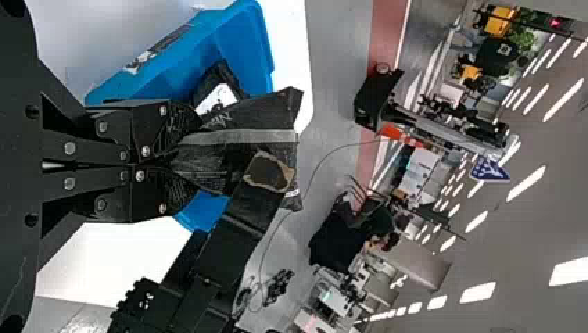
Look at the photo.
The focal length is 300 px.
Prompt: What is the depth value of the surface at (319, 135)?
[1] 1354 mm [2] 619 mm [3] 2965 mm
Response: [3]

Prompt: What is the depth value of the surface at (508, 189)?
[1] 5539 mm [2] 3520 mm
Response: [1]

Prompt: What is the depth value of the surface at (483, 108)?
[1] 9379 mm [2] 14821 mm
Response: [1]

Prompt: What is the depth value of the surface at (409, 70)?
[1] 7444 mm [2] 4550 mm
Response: [2]

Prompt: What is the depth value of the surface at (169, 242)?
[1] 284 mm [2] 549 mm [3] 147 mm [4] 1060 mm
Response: [2]

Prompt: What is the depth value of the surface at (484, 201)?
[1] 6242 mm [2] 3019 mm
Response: [1]

